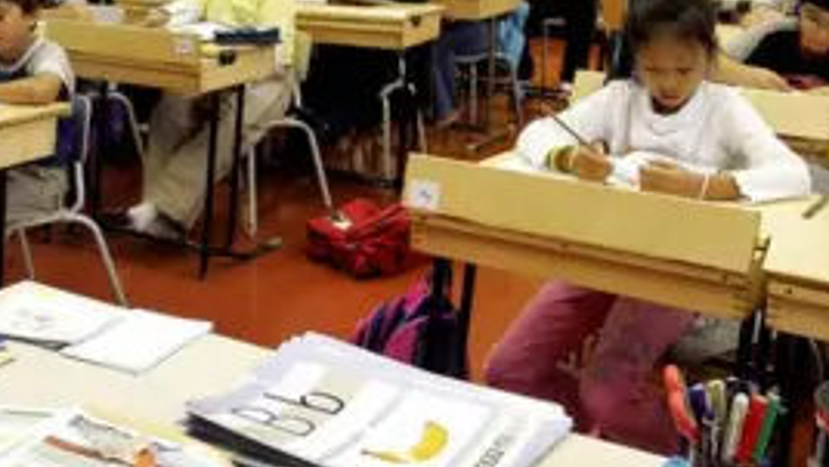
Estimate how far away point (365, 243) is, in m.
4.23
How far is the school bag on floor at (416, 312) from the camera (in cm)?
208.6
